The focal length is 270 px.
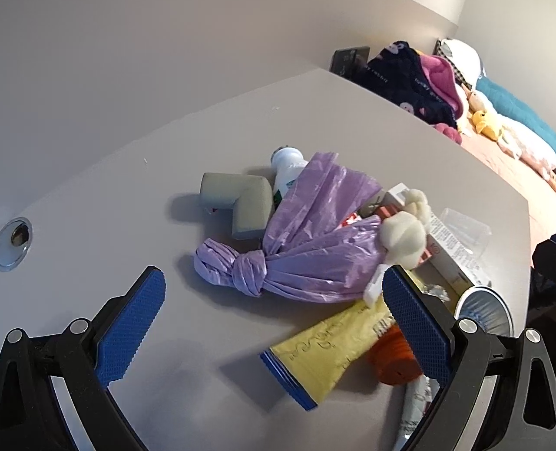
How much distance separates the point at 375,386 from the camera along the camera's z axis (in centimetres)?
16.3

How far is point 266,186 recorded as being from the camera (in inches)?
8.57

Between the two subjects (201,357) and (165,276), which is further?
(165,276)

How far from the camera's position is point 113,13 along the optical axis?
150mm

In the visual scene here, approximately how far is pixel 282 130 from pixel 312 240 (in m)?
0.196

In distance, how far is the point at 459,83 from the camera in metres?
1.259

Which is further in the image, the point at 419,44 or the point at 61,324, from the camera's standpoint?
the point at 419,44

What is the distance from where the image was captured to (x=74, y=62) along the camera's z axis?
0.156m

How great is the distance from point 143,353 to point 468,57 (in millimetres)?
2150

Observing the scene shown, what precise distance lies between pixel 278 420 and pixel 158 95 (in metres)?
0.336

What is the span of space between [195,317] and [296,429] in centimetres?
10.8

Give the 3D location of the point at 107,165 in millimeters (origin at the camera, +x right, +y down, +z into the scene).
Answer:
(-190, -63, 250)

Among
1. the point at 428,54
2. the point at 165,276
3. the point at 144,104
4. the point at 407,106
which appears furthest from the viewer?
the point at 428,54

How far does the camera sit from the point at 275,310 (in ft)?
0.632

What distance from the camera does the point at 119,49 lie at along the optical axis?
7.27 inches

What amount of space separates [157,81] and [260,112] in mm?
149

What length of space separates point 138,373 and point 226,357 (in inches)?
2.55

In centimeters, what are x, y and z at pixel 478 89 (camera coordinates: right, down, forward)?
(136.9, -88.1, 125.1)

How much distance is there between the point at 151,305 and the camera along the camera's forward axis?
94 millimetres

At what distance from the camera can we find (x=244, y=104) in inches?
13.88

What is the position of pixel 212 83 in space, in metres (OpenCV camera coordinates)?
(-0.088, -0.189, 0.314)

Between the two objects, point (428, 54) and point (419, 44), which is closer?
point (419, 44)

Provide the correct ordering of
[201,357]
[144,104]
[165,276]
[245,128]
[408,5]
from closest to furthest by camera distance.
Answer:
1. [201,357]
2. [165,276]
3. [144,104]
4. [245,128]
5. [408,5]
